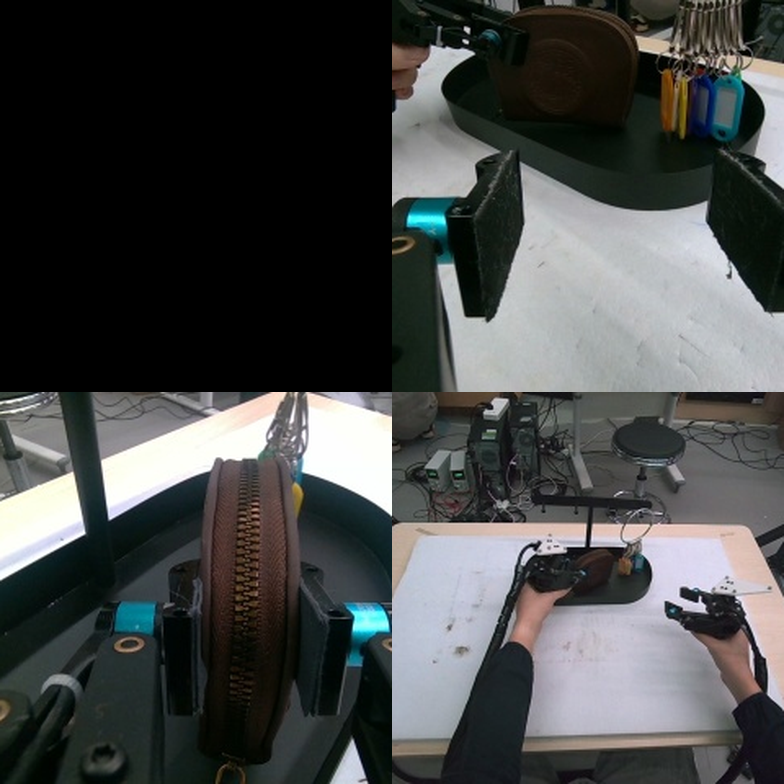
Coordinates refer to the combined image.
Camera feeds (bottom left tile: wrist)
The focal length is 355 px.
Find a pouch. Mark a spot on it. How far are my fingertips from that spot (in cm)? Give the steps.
Where the fingertips would meet: pixel (244, 607), depth ≈ 11.2 cm
Pouch: pixel (249, 596), depth ≈ 8.9 cm
Forward = object depth - fingertip depth = 8.9 - 11.2 = -2.3 cm
Right of the fingertips ≈ -0.1 cm
Down from the fingertips ≈ -0.4 cm
Straight-line distance = sqrt(forward^2 + right^2 + down^2) = sqrt((-2.3)^2 + (-0.1)^2 + (-0.4)^2) = 2.3 cm
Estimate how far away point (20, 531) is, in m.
0.248
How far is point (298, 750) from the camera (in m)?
0.143
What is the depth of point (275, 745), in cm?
14.4
